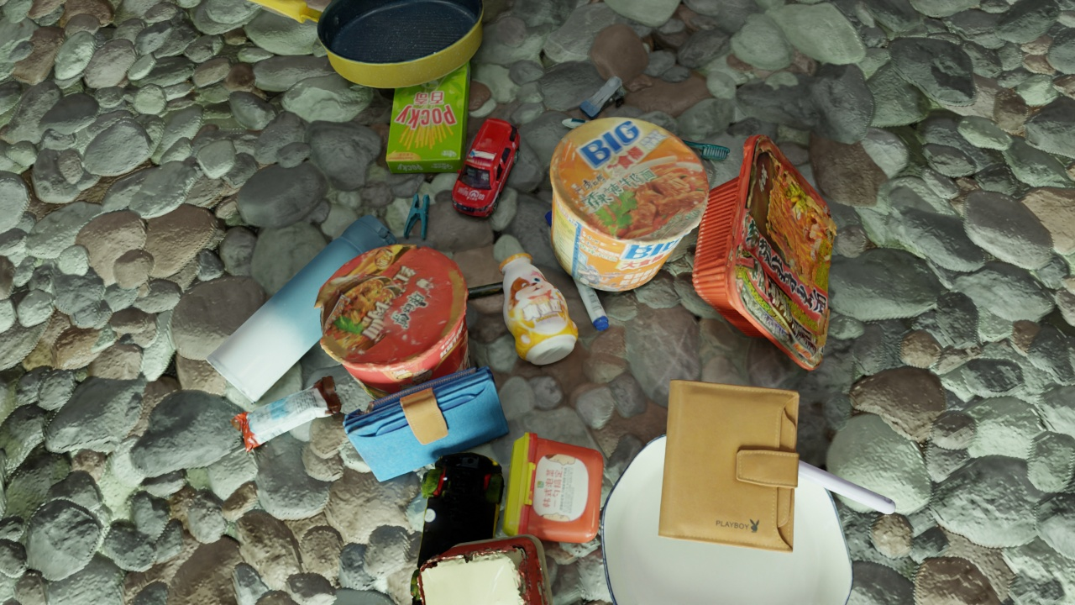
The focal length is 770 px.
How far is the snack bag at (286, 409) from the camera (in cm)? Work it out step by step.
Opposite edges: (241, 433), (336, 393)
Real span across the view: about 10.0 cm
Span in the image = sqrt((336 - 241)^2 + (433 - 393)^2) = 103 px
Distance = focal length * real span / span in the image = 770 * 10.0 / 103 = 74.8 cm
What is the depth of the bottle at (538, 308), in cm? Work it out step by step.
Opposite edges: (512, 255), (556, 362)
Real span across the view: about 11.3 cm
Span in the image = sqrt((556 - 512)^2 + (362 - 255)^2) = 116 px
Distance = focal length * real span / span in the image = 770 * 11.3 / 116 = 75.0 cm
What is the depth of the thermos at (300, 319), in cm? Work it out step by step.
Opposite edges: (228, 382), (387, 228)
Real span across the view: about 22.3 cm
Span in the image = sqrt((387 - 228)^2 + (382 - 228)^2) = 221 px
Distance = focal length * real span / span in the image = 770 * 22.3 / 221 = 77.7 cm
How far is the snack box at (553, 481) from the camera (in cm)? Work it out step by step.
Opposite edges: (560, 442), (547, 541)
Real span across the view: about 8.7 cm
Span in the image = sqrt((560 - 547)^2 + (541 - 442)^2) = 100 px
Distance = focal length * real span / span in the image = 770 * 8.7 / 100 = 67.0 cm
